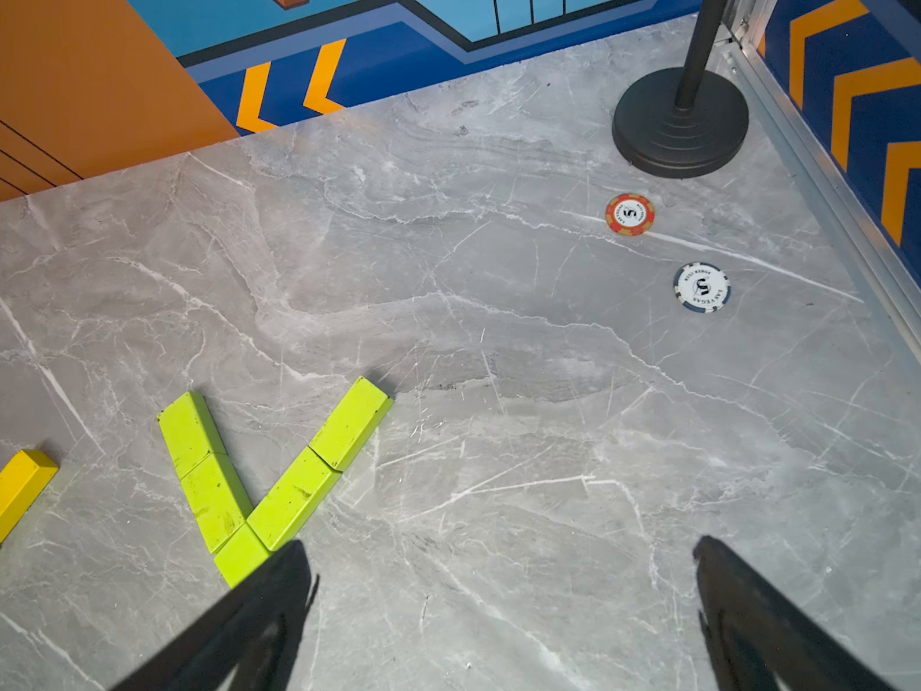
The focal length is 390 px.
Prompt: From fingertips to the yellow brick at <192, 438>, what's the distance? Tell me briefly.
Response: Approximately 0.322 meters.

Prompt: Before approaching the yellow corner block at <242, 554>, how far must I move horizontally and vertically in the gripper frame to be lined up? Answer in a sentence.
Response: It's 0.180 meters left and 0.153 meters down.

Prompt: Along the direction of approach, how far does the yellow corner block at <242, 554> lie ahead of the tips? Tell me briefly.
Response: About 0.113 meters along the axis.

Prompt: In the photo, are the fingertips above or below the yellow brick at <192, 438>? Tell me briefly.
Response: In the photo, the fingertips are below the yellow brick at <192, 438>.

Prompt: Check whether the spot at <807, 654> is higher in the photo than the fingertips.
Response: No.

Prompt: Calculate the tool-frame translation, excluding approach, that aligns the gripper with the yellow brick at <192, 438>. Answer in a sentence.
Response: The gripper should go 0.245 meters left and 0.112 meters down.

